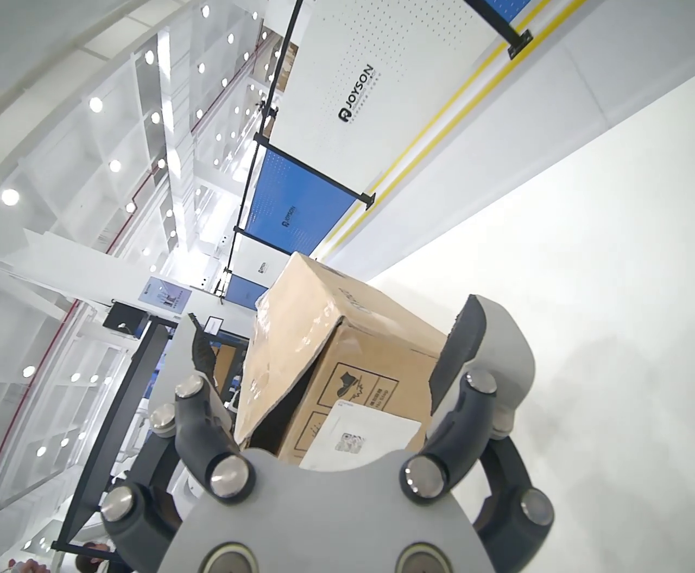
Which is nearer to the camera, would you say: point 82,379 or point 619,217? -> point 619,217
How far do you reckon point 443,371 is from point 619,217? -> approx. 20.7 cm
Report the point-to-point distance between point 82,379 and point 131,320. -> approx. 253.5 cm
Which is further off, point 131,320 or point 441,269? -> point 131,320
Say which is more distant from the camera: point 516,75 or point 443,371. -> point 516,75
I'd like the distance from the camera to point 469,325. -> approx. 9.1 cm
